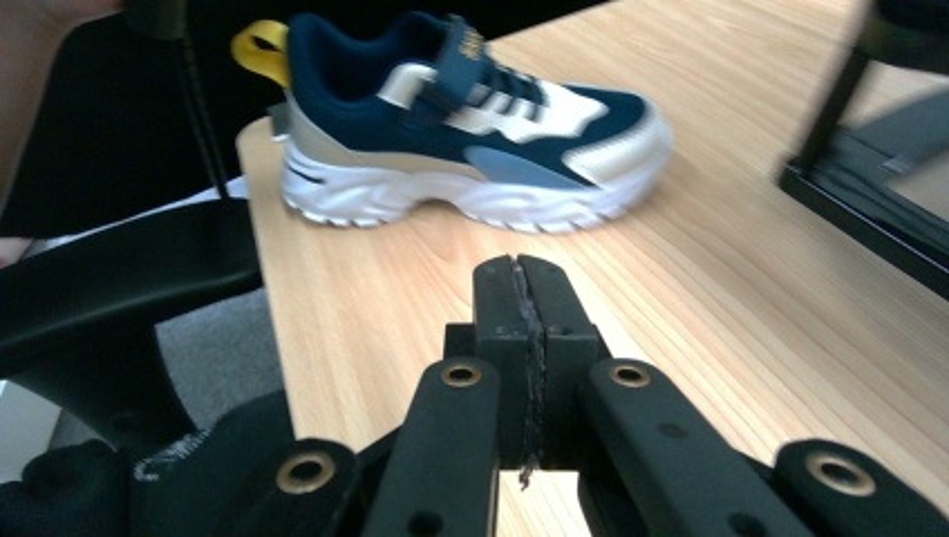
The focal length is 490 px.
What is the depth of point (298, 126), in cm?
26.0
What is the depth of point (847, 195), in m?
0.243
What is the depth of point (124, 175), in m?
1.051
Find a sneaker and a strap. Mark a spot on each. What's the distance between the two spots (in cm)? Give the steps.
Sneaker: pixel (424, 124), depth ≈ 23.5 cm
Strap: pixel (258, 45), depth ≈ 25.4 cm
Gap in the image plane ≈ 10.1 cm
Depth gap = 25.4 − 23.5 = 1.9 cm
Distance = √(gap in the image plane² + depth gap²) = √(10.1² + 1.9²) = 10.3 cm
